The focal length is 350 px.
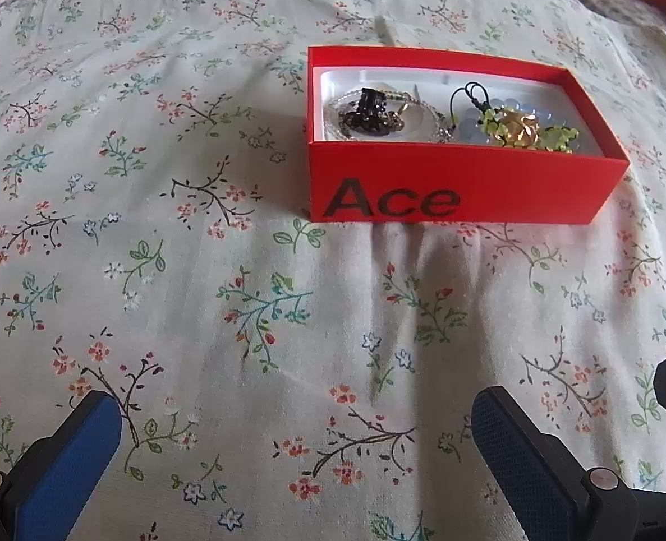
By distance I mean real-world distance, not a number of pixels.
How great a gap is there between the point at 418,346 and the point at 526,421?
0.346ft

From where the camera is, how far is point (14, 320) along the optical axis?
0.174 metres

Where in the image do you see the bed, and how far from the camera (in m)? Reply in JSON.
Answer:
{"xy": [184, 281], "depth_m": 0.199}

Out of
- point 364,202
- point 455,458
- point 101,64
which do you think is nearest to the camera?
point 455,458

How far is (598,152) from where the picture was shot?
202mm

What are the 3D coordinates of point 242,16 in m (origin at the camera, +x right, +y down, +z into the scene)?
(-0.094, -0.281, 0.384)

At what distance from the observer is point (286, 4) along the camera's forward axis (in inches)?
15.11

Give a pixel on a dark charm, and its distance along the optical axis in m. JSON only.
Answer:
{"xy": [367, 111], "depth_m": 0.204}

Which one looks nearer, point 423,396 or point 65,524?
point 65,524

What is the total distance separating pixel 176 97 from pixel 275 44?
0.125 m

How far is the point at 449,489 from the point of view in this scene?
14.9cm

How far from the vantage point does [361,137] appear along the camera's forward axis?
0.693ft

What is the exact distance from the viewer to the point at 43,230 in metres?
0.205

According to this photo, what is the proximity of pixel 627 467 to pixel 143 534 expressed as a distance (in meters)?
0.219

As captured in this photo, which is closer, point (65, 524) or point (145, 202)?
point (65, 524)

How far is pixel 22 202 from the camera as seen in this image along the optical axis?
21.7cm

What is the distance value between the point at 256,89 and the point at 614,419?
1.013 ft

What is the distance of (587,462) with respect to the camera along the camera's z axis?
5.83 inches

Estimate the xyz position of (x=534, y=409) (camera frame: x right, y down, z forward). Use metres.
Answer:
(0.092, 0.062, 0.163)
